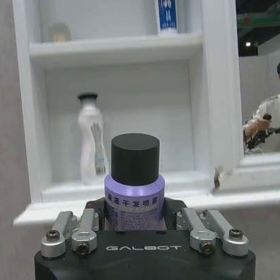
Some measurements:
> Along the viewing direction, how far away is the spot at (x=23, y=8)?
38.5 cm
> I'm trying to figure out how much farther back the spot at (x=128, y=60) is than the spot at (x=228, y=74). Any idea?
7.3 cm
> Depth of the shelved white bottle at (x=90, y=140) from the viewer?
42.4 cm
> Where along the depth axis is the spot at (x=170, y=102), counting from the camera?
51.2 cm
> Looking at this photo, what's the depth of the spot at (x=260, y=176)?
40.7 cm
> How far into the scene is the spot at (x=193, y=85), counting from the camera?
48.1 cm
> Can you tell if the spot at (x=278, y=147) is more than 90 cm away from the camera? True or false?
False
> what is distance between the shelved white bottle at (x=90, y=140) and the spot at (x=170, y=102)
17.5 cm
